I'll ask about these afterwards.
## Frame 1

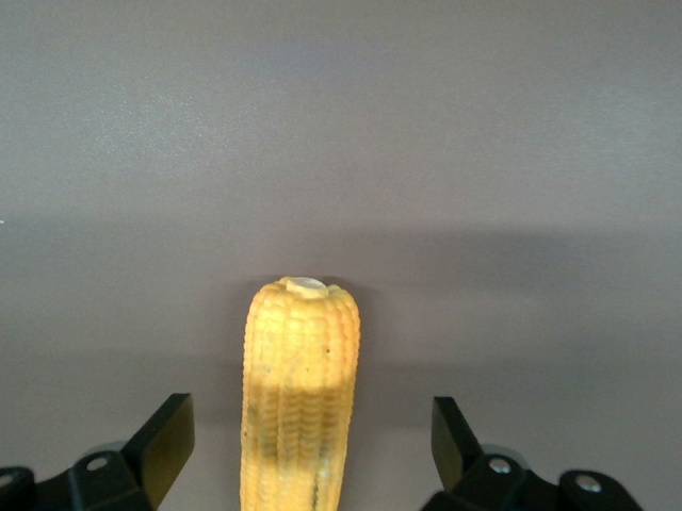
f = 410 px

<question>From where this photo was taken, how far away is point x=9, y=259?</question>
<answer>201 mm</answer>
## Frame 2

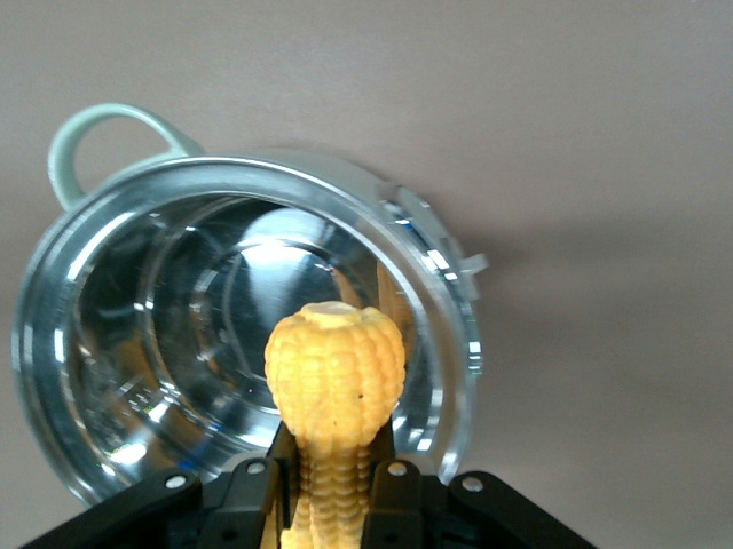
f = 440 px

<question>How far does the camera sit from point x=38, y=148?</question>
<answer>338 mm</answer>
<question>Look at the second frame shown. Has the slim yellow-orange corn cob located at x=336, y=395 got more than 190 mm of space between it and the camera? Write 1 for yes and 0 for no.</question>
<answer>0</answer>
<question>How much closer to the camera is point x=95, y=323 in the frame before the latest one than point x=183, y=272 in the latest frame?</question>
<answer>78 mm</answer>
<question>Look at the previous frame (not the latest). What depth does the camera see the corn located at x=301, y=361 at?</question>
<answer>160 mm</answer>
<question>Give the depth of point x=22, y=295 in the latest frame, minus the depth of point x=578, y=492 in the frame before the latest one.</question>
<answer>121 mm</answer>
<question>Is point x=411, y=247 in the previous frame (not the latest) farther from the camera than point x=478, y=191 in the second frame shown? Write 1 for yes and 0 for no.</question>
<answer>0</answer>
